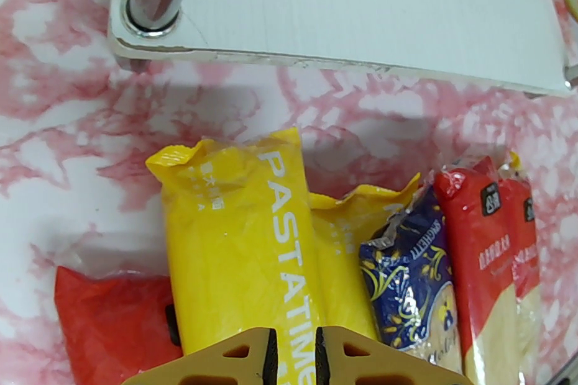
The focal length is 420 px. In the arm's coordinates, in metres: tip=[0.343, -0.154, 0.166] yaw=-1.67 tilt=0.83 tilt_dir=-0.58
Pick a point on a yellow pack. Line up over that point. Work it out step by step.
Yellow pack: at (245, 238)
Spot straight below the gripper: (172, 282)
Error right in the picture: about 0.031 m
Error up in the picture: about 0.021 m
Picture right, in the arm's axes = (cos(yaw), sin(yaw)) = (cos(-1.67), sin(-1.67)) = (-0.099, -0.995)
Picture up, in the arm's axes = (-sin(yaw), cos(yaw)) = (0.995, -0.099)
Move = error right * picture right + error up * picture up = 0.031 * (-0.099, -0.995) + 0.021 * (0.995, -0.099) = (0.018, -0.033) m
New position = tip + move = (0.343, -0.154) + (0.018, -0.033) = (0.361, -0.187) m
Distance to move = sqrt(0.018^2 + (-0.033)^2) = 0.038 m
Lined up before moving (within 0.02 m)? 0.038 >= 0.02, so no
